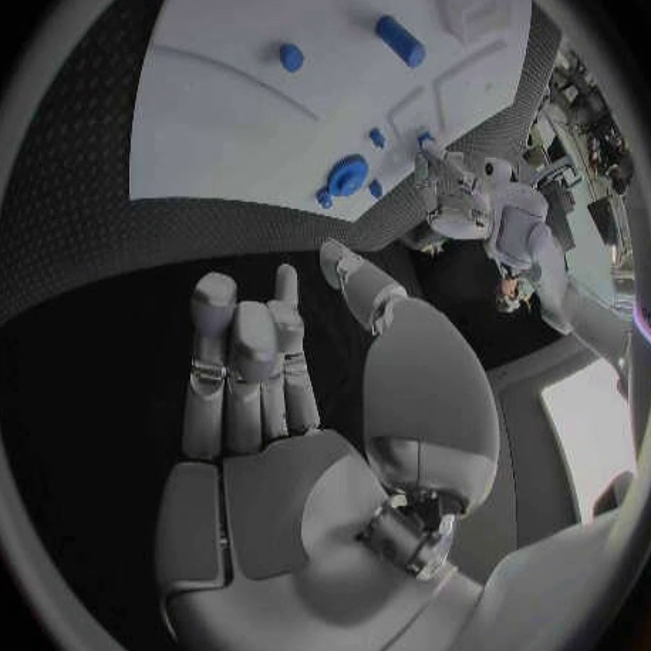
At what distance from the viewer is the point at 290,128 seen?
13.7 cm

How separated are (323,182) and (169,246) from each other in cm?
21.1

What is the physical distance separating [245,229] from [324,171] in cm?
12.9

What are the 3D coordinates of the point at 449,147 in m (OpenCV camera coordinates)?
(0.229, -0.258, 0.248)

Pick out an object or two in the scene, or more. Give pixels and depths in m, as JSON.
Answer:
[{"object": "disc", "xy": [348, 174], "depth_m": 0.214}]

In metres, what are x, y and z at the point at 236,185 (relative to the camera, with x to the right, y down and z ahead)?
(-0.092, -0.117, 0.166)

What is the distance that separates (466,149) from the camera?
265 mm

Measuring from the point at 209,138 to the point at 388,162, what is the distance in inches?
9.70

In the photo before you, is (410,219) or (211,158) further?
(410,219)

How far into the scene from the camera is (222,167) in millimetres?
137

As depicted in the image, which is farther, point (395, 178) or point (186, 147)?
point (395, 178)

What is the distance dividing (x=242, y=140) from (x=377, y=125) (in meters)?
0.15

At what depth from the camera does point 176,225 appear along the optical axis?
162 mm

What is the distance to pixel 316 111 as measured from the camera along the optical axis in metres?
0.13

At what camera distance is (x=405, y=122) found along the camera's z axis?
0.17 metres

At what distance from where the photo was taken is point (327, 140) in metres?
0.17

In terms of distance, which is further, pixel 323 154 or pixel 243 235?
pixel 243 235

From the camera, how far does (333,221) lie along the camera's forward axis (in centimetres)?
36.3
